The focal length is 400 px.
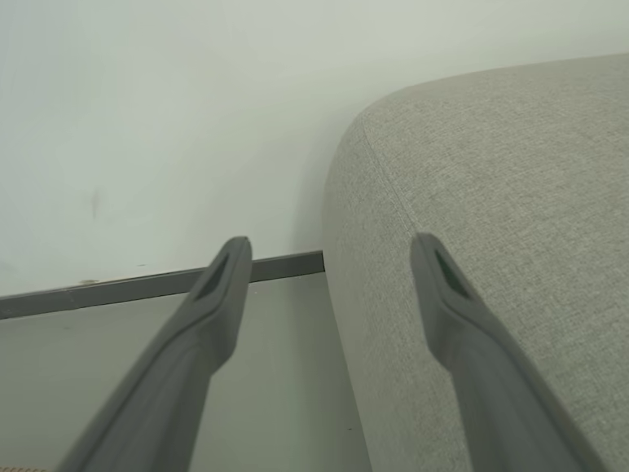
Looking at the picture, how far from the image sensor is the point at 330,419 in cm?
47.0

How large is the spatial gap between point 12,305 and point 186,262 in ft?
0.899

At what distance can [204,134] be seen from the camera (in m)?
0.451

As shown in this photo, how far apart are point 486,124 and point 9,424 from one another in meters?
0.615

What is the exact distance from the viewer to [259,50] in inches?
15.67

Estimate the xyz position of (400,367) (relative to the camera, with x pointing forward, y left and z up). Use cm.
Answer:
(21.6, -4.7, -7.0)

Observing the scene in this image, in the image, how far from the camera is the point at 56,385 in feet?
1.689

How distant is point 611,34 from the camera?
1.421 feet

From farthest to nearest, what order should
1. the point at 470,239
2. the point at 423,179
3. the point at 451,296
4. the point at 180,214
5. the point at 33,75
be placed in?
1. the point at 180,214
2. the point at 33,75
3. the point at 423,179
4. the point at 470,239
5. the point at 451,296

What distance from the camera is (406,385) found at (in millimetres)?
209

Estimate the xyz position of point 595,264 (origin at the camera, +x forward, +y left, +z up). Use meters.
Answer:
(0.169, -0.120, -0.012)

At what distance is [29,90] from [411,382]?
0.443 m

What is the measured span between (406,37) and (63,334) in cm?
60.1

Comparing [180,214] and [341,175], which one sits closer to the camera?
[341,175]

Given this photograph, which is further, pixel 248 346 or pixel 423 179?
pixel 248 346

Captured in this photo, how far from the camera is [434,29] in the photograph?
0.408 meters

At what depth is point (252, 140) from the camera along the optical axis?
465 millimetres
